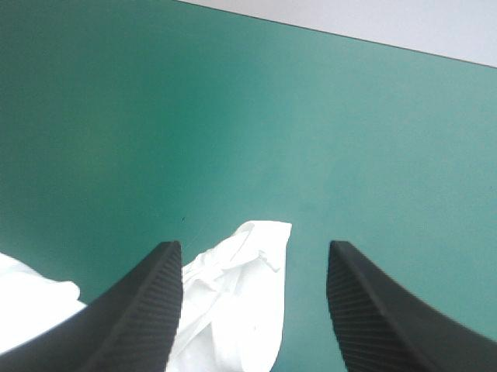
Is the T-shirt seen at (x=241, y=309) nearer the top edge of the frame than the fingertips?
no
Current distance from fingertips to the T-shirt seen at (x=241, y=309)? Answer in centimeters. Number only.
20.6
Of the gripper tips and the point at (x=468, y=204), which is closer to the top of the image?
the point at (x=468, y=204)
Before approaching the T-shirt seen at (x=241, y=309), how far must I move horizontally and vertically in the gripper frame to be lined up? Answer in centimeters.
0.6 to the left; 14.4 down
